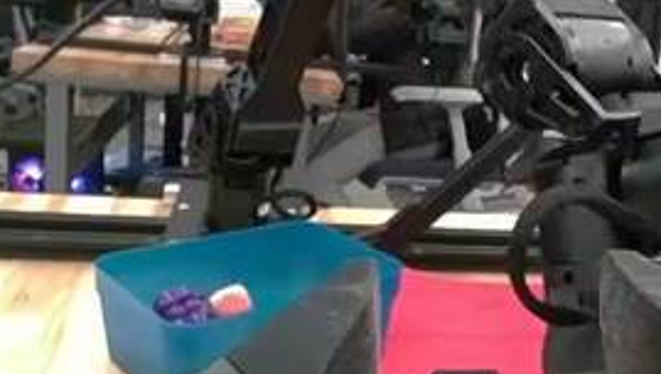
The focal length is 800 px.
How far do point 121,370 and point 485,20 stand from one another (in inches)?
12.97

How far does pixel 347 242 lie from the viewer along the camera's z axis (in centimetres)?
61.6

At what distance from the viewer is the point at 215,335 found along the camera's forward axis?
1.580 feet

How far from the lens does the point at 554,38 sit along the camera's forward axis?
1.172 feet

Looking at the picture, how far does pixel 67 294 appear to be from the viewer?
0.656 meters

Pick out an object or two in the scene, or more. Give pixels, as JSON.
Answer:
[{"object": "tub", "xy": [234, 303]}]

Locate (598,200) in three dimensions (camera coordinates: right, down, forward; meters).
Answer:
(0.113, 0.006, 0.325)

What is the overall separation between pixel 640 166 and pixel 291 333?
0.925 ft

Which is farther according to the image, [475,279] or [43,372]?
[475,279]

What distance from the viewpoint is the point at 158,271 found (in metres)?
0.579

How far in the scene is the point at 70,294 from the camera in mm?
656

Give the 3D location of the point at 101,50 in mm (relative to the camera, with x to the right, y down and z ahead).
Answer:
(-547, -333, 1980)

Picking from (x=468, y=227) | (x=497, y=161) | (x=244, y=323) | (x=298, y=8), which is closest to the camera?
(x=244, y=323)

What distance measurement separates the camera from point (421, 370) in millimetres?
564

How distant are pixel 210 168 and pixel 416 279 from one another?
21.2cm

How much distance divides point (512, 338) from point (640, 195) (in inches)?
12.57

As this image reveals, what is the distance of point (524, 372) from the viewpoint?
0.569m
